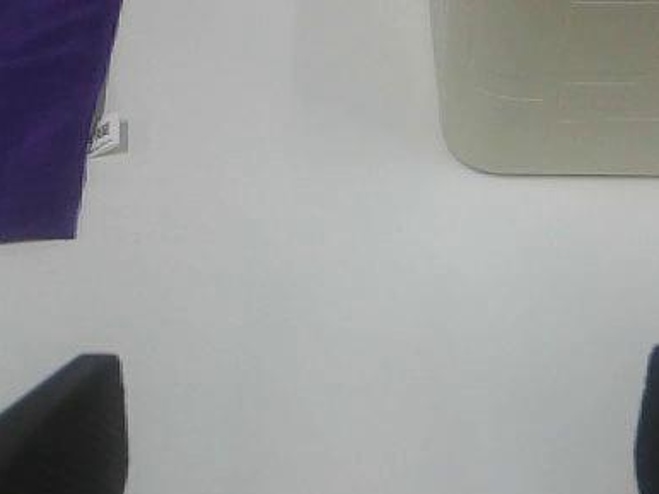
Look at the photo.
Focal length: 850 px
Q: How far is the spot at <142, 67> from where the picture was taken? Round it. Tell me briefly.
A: Roughly 51 cm from the viewpoint.
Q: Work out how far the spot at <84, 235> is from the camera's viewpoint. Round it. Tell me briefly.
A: 44 cm, roughly.
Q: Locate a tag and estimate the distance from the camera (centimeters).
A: <108, 137>, 48 cm
